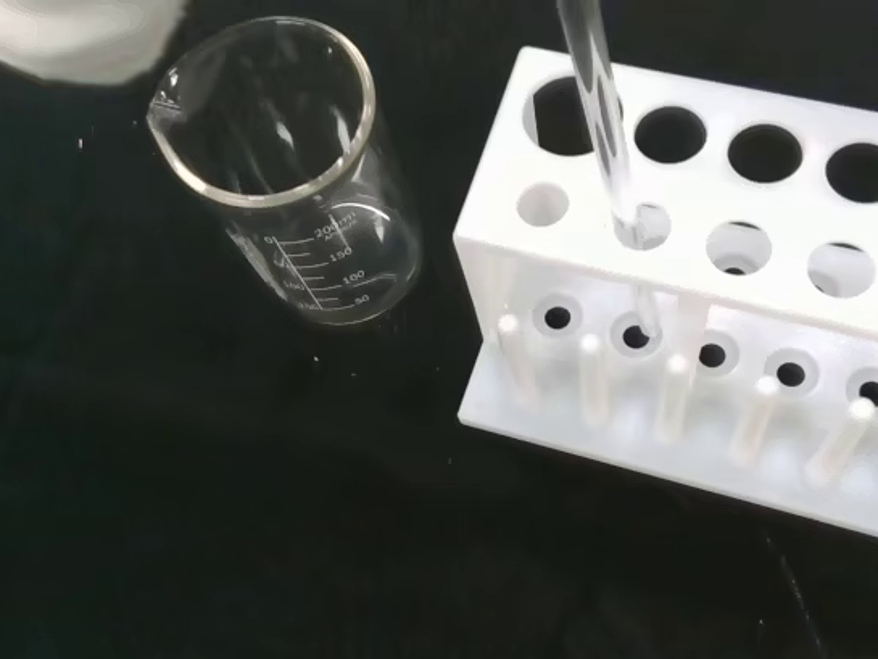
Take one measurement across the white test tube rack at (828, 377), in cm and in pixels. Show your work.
Real span ≈ 13.2 cm
Edges: (721, 494), (799, 101)
Span in the image = √((799 - 721)² + (494 - 101)²) = 401 px
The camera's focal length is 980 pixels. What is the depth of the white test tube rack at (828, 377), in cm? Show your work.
Distance = focal length × real span / span in the image = 980 × 13.2 / 401 = 32.3 cm
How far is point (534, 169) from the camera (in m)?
0.298
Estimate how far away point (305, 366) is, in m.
0.379
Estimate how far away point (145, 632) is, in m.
0.349
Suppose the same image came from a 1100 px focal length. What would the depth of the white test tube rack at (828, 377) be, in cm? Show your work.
Distance = focal length × real span / span in the image = 1100 × 13.2 / 401 = 36.2 cm
